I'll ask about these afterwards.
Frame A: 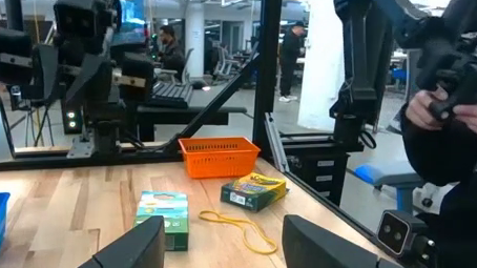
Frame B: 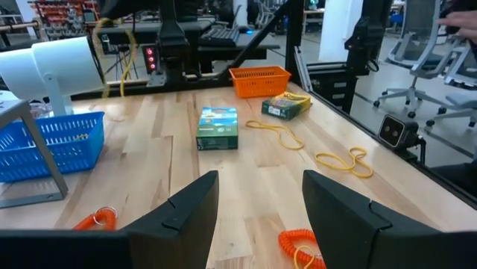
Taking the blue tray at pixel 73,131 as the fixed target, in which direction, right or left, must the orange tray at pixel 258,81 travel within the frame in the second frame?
Left

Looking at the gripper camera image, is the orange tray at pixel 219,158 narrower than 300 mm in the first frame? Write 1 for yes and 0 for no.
1

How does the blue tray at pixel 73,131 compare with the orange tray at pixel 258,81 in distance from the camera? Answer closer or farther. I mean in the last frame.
Closer

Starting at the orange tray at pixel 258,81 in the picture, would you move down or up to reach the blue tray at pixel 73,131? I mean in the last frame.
Down

